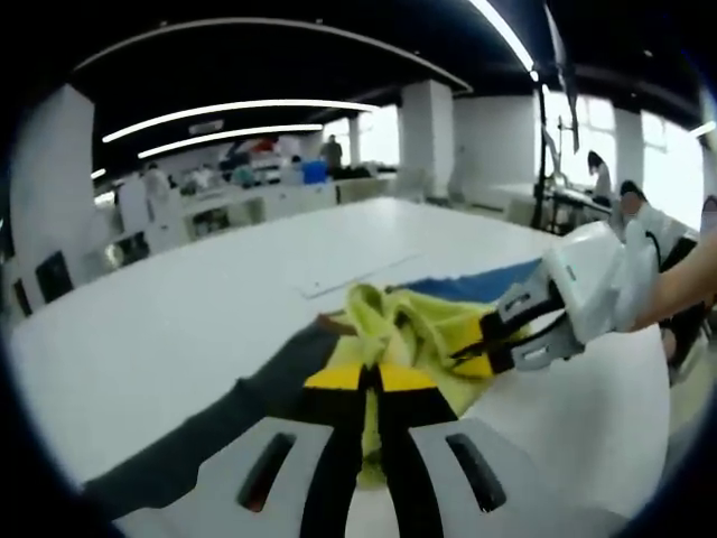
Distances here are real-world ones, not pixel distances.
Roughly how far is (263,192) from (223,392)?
228.1 cm

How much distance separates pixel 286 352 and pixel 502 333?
0.229m

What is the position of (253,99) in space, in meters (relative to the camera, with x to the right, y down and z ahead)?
(-2.365, -3.379, 3.632)

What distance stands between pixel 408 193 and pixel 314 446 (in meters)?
2.836

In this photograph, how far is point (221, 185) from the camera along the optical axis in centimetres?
455.8

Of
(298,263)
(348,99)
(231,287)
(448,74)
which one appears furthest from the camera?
(348,99)

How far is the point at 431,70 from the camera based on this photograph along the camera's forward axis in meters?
2.939

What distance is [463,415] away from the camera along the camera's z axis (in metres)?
0.166

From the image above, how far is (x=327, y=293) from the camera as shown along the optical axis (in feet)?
1.239

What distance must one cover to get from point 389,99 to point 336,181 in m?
3.392

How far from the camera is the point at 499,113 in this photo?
3.467m

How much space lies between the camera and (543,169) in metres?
0.732

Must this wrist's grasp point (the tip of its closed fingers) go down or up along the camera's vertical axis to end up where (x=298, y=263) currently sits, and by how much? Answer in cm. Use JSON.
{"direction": "up", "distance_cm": 4.9}

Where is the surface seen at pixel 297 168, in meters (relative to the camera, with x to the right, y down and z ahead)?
(-0.827, -1.100, 2.542)

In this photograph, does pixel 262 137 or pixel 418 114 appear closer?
pixel 418 114

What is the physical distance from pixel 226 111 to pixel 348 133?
3.151 meters

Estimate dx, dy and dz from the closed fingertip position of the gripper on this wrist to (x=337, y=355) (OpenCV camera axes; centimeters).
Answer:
(-3.1, 5.1, 12.2)

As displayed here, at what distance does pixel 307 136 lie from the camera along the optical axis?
572.3 cm

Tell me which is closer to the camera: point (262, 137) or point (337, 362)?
point (337, 362)

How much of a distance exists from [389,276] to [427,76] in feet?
15.042

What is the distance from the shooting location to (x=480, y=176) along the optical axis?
4184 millimetres

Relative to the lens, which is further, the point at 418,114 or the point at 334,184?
the point at 418,114

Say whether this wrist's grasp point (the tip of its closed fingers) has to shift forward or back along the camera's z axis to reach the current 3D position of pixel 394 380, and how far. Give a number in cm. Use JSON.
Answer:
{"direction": "back", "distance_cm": 3.3}

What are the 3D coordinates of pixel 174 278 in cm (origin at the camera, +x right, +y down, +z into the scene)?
(-47.5, 3.8, 43.9)

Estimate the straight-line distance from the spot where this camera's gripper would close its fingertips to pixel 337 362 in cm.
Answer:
12.9

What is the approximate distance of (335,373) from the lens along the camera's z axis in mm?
96

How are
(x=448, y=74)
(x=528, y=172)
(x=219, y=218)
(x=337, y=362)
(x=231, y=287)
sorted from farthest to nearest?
(x=219, y=218)
(x=528, y=172)
(x=448, y=74)
(x=231, y=287)
(x=337, y=362)
